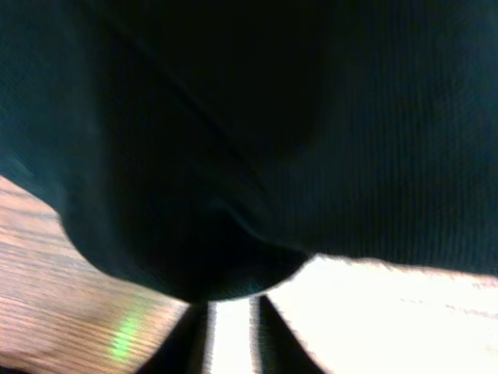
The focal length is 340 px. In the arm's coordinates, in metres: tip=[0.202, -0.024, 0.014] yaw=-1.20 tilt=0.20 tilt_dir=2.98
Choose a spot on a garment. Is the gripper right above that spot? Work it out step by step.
Garment: at (241, 180)
Where the gripper would land: (240, 239)
Error right in the picture ≈ 0.000 m
Error up in the picture ≈ 0.027 m
Picture right, in the arm's axes = (cos(yaw), sin(yaw)) = (cos(-1.20), sin(-1.20)) = (0.362, -0.932)
Picture up, in the arm's axes = (-sin(yaw), cos(yaw)) = (0.932, 0.362)
Move = error right × picture right + error up × picture up = 0.000 × (0.362, -0.932) + 0.027 × (0.932, 0.362) = (0.025, 0.010) m
Goal = tip + move = (0.202, -0.024) + (0.025, 0.010) = (0.227, -0.014) m
Distance to move = √(0.025² + 0.010²) = 0.027 m
Lined up (within 0.02 m)? 0.027 ≥ 0.02, so no
